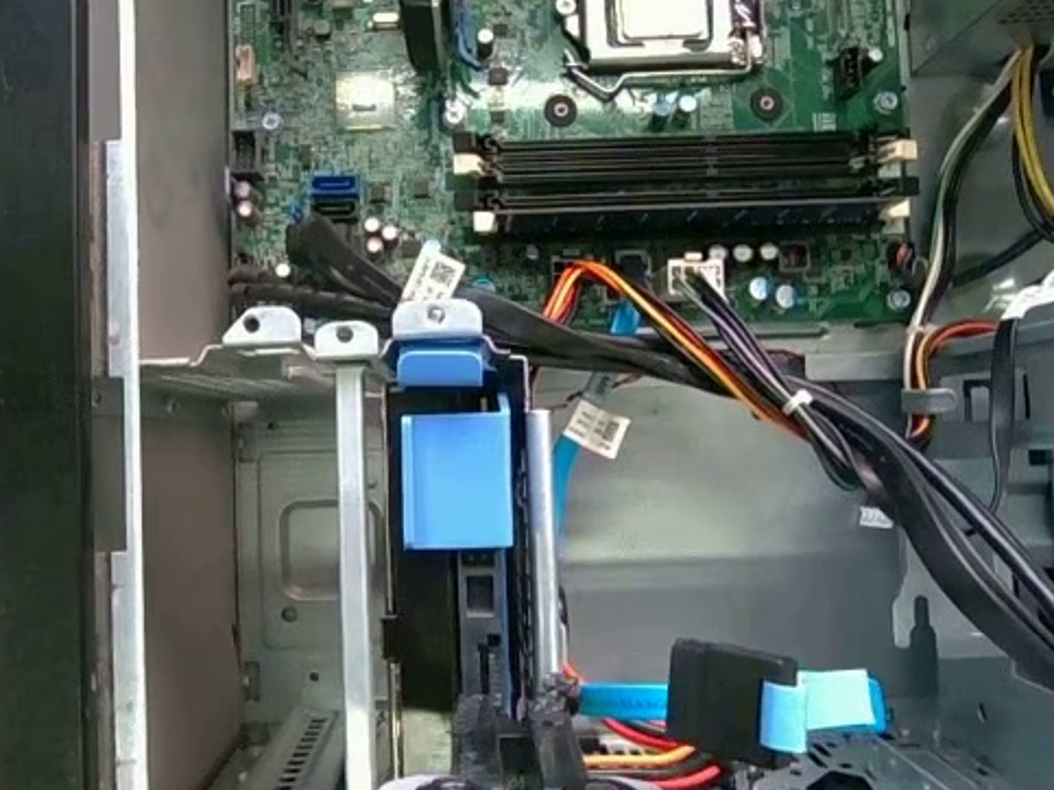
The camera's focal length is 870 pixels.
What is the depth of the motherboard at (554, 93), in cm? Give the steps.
Actual size ~ 24.4 cm
Opposite edges: (232, 93), (904, 93)
Apparent size = 904 - 232 = 672 px
Depth = focal length * actual size / apparent size = 870 * 24.4 / 672 = 31.6 cm
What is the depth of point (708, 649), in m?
0.12
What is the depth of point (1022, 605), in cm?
19.9
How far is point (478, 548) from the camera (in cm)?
17.0
